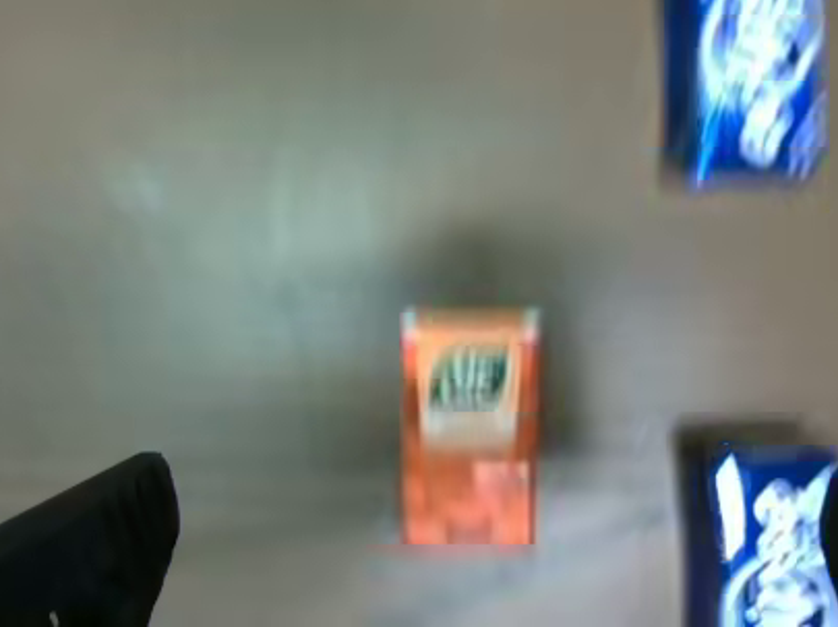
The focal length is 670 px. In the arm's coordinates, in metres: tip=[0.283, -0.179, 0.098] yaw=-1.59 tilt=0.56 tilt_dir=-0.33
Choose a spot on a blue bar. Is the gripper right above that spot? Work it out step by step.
Blue bar: at (762, 534)
Where the gripper would land: (441, 395)
Error right in the picture ≈ 0.098 m
Error up in the picture ≈ -0.040 m
Picture right, in the arm's axes = (cos(yaw), sin(yaw)) = (cos(-1.59), sin(-1.59)) = (-0.019, -1.000)
Picture up, in the arm's axes = (-sin(yaw), cos(yaw)) = (1.000, -0.019)
Move = error right × picture right + error up × picture up = 0.098 × (-0.019, -1.000) + (-0.040) × (1.000, -0.019) = (-0.042, -0.097) m
New position = tip + move = (0.283, -0.179) + (-0.042, -0.097) = (0.241, -0.276) m
Distance to move = √((-0.042)² + (-0.097)²) = 0.106 m
Lined up (within 0.02 m)? 0.106 ≥ 0.02, so no
